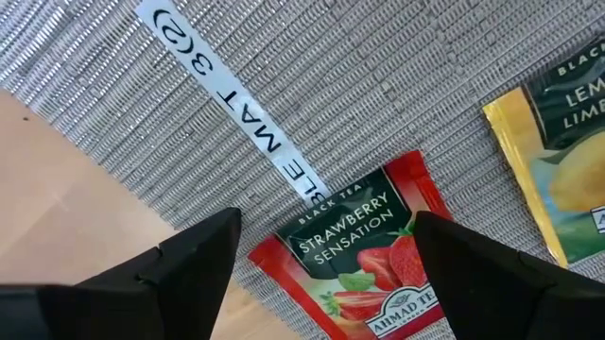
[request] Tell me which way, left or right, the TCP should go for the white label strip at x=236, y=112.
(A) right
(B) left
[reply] (B) left
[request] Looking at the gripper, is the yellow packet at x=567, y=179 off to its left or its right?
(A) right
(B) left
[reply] (A) right
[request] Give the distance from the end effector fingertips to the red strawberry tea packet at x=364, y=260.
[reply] 1.6 cm
